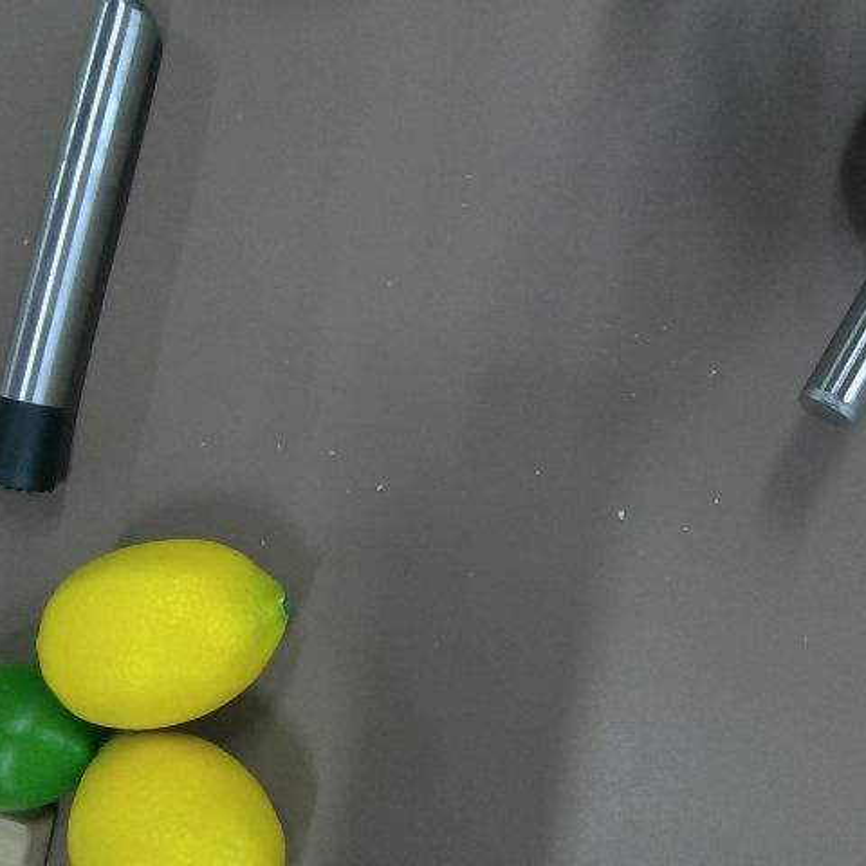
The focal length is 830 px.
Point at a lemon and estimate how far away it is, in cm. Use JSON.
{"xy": [159, 630], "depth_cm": 28.7}
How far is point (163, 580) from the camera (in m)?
0.292
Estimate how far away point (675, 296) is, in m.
0.329
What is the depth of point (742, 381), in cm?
32.4
